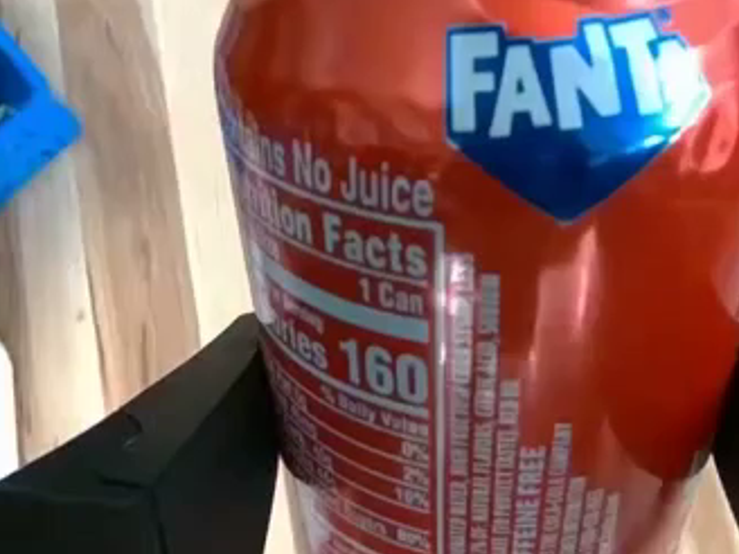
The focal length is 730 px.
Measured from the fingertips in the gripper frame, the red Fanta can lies 0.4 centimeters left, 3.3 centimeters up and 3.6 centimeters back.
